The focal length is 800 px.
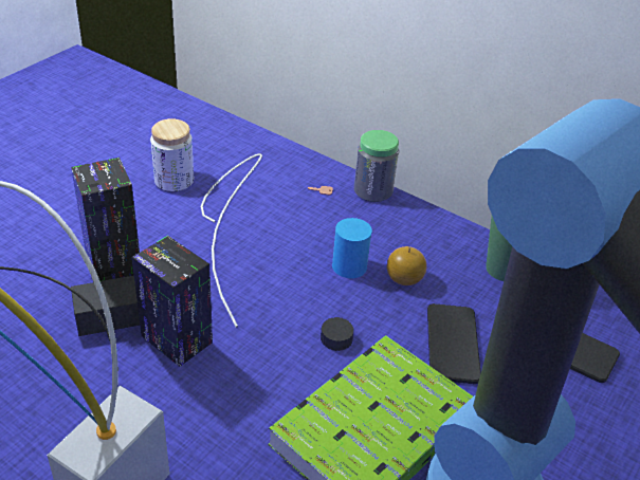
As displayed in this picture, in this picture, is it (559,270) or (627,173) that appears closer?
(627,173)

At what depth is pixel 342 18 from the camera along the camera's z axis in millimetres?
1707

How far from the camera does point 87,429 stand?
2.760 feet

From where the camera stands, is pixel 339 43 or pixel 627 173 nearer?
pixel 627 173

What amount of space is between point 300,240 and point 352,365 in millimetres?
298

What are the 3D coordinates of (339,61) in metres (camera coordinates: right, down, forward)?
(0.042, -0.396, 1.773)

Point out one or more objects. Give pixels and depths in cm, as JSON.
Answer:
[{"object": "phone", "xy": [454, 343], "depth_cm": 113.0}, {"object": "box", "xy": [107, 217], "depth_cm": 108.0}, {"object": "cylinder", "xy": [351, 247], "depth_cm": 118.9}]

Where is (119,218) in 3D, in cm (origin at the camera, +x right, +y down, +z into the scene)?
(-27.8, -3.0, 108.9)

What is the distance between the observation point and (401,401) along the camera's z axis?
1013 millimetres

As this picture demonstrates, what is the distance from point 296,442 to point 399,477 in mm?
126

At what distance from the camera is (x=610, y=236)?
2.013 feet

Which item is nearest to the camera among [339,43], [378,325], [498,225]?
[498,225]

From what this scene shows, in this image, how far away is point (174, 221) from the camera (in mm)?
1308

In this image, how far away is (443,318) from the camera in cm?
116.5

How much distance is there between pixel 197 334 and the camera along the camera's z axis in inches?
42.08

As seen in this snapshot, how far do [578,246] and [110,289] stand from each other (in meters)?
0.700

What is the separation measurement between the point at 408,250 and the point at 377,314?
0.108m

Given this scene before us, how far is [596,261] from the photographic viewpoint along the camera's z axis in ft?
2.079
